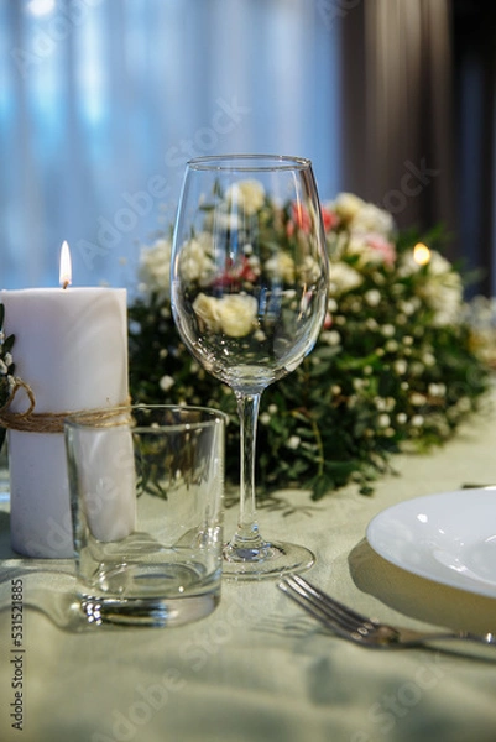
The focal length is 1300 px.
How much distance separates the camera from the spot at 202,633 (inches)? Use a full sentence. -> From the look of it, the spot at 202,633 is 23.4 inches from the camera.
How far are the clear glass tumbler rim at pixel 156,427 and the drinking glass tumbler at pixel 146,512 from each other (inches)? Use a full sentence. -> The real-world distance between the clear glass tumbler rim at pixel 156,427 and the drinking glass tumbler at pixel 146,512 is approximately 1.8 inches.
How far away from the viewer does the wine glass stem sit (inches)? Use a full sentence. -> The range from the camera to the wine glass stem is 27.3 inches.
Looking at this photo, what's the depth of the clear glass tumbler rim at pixel 156,427 (inches)? Use a full sentence. -> The clear glass tumbler rim at pixel 156,427 is at a depth of 24.0 inches.
Where along the depth axis is the empty wine glass, counting from the camera (inches)? Use a full sentence. -> The empty wine glass is at a depth of 26.1 inches.
Tell me how far into the scene the drinking glass tumbler sits, measured from the camera. [inches] Tell me briefly. -> The depth of the drinking glass tumbler is 24.8 inches.
